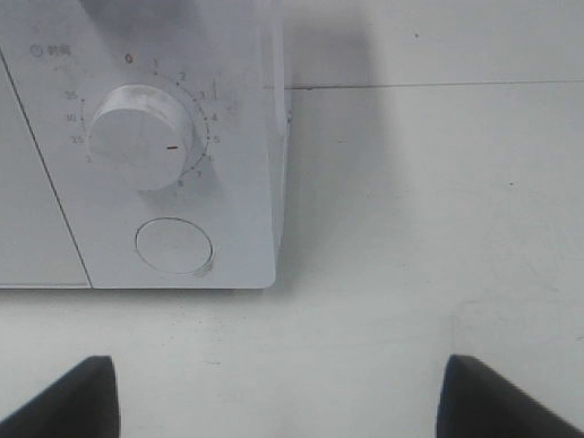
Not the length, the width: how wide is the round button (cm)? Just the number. 3.5
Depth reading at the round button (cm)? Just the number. 26.2
